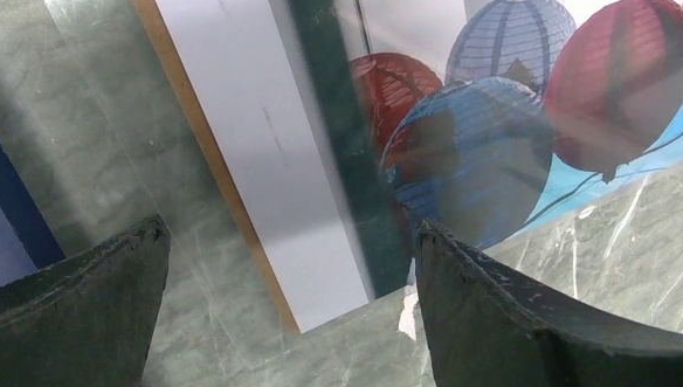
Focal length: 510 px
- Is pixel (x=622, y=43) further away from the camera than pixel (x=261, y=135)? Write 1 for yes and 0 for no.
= 1
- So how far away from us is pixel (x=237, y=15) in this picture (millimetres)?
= 128
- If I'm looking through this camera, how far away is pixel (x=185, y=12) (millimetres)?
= 124
